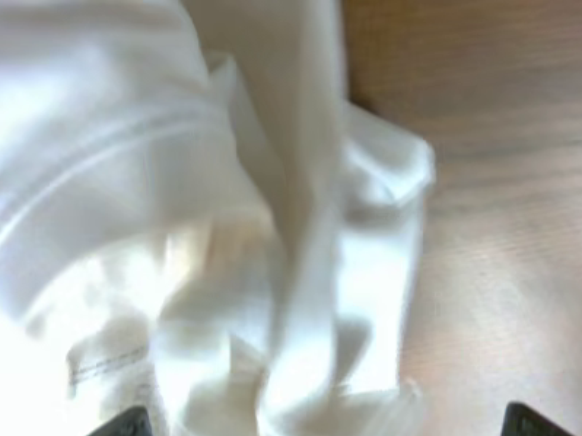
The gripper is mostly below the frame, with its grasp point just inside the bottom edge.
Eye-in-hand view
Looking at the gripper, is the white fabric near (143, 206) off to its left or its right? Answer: left
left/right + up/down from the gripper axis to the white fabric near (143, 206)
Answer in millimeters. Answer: left 57 / up 24
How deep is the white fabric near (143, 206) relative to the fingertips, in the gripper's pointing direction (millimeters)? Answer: 68
